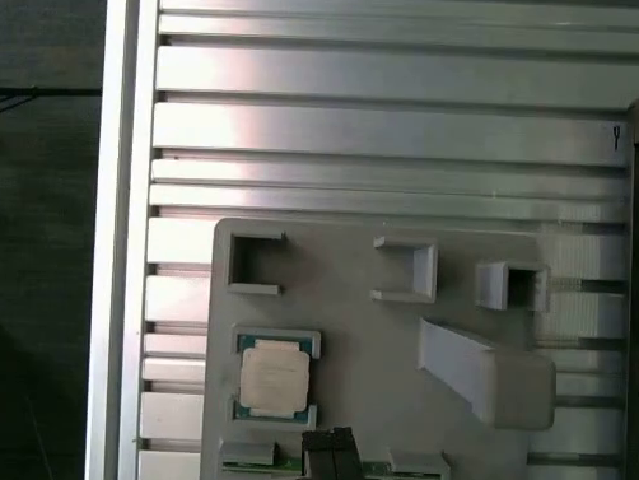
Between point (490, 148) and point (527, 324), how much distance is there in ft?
0.401

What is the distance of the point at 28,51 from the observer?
1.208 m

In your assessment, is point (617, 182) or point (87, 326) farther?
point (87, 326)

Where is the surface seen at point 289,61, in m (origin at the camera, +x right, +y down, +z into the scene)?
(-0.021, -0.123, 0.353)

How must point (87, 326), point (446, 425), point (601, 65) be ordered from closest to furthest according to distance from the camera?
point (446, 425) < point (601, 65) < point (87, 326)

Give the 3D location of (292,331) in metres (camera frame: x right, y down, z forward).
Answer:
(-0.018, 0.059, 0.325)

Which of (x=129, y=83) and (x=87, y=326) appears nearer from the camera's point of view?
(x=129, y=83)

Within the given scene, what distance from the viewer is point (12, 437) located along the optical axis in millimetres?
1140

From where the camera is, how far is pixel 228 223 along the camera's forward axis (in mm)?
340

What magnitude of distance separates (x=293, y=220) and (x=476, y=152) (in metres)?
0.135

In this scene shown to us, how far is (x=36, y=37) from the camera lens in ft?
3.973

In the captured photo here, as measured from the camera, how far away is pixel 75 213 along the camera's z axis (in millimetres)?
1184

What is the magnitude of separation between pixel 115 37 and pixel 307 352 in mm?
253

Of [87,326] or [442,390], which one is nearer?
[442,390]

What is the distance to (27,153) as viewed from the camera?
1.191m

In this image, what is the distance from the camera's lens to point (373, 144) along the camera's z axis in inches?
13.86

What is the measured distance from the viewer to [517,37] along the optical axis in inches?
14.15

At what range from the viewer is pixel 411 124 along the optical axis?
354 mm

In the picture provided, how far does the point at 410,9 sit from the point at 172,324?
274 millimetres

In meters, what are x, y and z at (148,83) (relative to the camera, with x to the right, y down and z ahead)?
(-0.119, -0.108, 0.348)

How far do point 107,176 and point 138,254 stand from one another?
0.190ft

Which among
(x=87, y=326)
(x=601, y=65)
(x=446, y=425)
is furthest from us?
(x=87, y=326)

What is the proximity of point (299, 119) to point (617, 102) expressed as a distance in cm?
22.2
